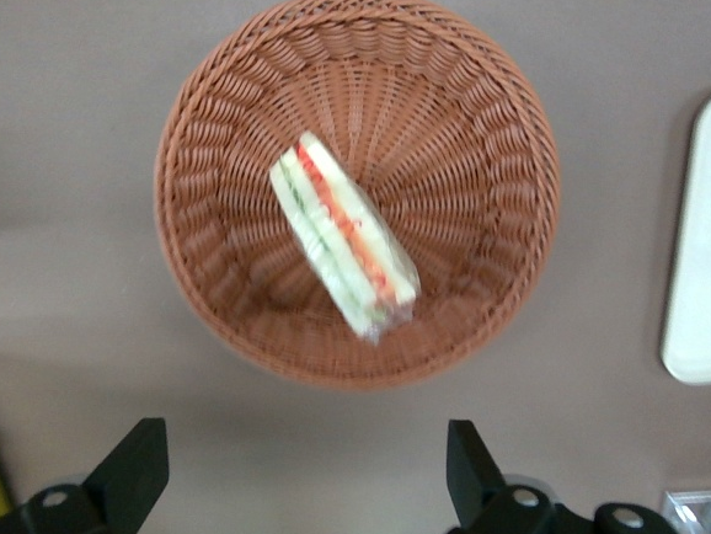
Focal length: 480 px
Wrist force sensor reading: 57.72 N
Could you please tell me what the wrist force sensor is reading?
57.72 N
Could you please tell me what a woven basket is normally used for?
Holding or carrying items
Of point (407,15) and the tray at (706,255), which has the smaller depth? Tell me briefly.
Closer: point (407,15)
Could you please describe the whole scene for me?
A round, brown woven basket sits on a plain grey surface with a wrapped sandwich inside it. Part of a white object with rounded corners is visible at the right edge, and a clear item is partly in view at the bottom right. Two black gripper fingers reach in from the bottom of the photo.
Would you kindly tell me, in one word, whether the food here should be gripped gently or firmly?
Gently
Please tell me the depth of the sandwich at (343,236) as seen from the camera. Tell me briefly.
Depth: 31.0 cm.
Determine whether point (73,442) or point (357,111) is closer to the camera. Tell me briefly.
Point (357,111), by the look of it.
